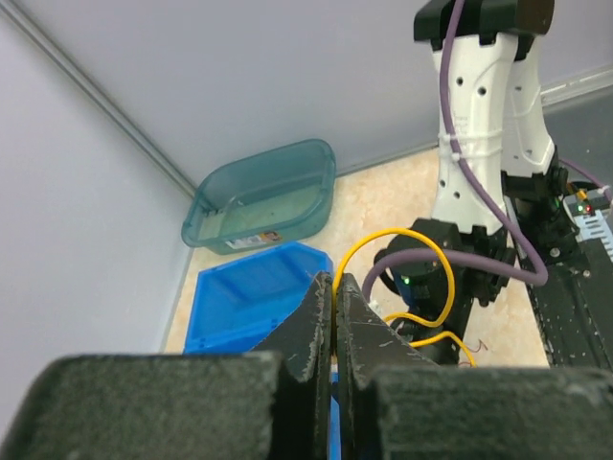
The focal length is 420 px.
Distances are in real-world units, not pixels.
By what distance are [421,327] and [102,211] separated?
2.402ft

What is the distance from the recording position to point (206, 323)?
2.454 ft

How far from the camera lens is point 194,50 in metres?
0.823

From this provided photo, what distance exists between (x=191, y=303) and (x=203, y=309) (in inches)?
7.48

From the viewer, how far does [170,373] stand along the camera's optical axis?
35 mm

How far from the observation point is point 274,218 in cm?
96.7

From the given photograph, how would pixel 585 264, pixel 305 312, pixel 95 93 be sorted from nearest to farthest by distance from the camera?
pixel 305 312, pixel 585 264, pixel 95 93

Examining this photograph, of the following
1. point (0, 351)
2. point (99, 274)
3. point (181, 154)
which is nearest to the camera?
point (0, 351)

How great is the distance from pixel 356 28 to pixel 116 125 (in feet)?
1.863

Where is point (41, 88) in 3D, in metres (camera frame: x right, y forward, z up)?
(-0.500, 0.813, 0.268)

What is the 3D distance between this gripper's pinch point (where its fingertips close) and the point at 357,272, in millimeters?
620

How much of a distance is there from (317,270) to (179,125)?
1.593 ft

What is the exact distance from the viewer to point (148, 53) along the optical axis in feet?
2.746

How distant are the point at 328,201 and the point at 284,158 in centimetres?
19.0

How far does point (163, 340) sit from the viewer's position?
905 mm

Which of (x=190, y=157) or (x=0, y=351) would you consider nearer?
(x=0, y=351)

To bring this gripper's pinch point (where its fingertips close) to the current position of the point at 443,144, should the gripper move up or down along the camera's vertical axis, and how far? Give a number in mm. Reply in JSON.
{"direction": "up", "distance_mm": 101}

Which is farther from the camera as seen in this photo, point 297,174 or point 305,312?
point 297,174

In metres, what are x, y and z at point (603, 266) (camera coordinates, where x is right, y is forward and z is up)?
(0.422, 0.555, -0.052)

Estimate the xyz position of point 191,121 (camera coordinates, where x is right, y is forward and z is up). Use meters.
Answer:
(-0.259, 0.953, 0.246)

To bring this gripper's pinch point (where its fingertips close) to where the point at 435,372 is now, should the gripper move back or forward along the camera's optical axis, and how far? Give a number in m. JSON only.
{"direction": "back", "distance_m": 0.115}

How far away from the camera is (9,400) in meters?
0.643

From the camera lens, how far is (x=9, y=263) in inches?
27.13

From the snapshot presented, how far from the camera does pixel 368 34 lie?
2.504 ft

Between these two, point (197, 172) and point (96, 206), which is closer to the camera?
point (96, 206)

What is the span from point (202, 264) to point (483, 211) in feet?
2.444

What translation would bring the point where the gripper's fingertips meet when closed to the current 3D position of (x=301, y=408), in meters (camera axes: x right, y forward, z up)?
(-0.011, -0.101, -0.001)
